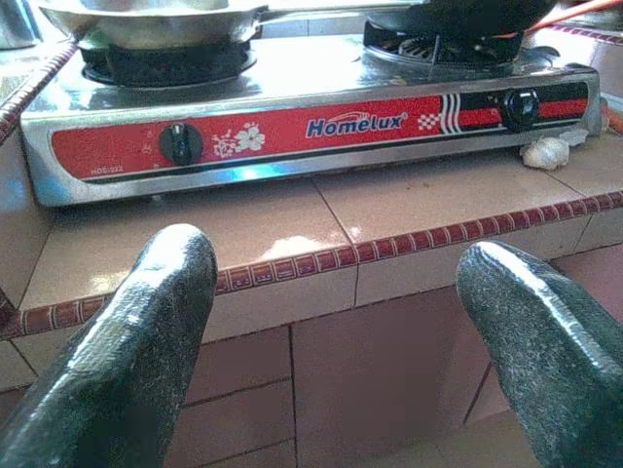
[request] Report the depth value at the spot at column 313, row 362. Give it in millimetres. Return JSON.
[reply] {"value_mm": 540}
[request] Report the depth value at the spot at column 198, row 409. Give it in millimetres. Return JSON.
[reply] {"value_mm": 532}
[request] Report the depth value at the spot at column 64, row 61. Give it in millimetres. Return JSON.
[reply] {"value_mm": 524}
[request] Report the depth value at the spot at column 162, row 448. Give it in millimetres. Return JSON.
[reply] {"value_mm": 70}
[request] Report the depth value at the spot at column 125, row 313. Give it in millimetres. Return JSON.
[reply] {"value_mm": 64}
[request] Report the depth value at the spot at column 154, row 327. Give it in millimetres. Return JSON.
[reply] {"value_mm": 65}
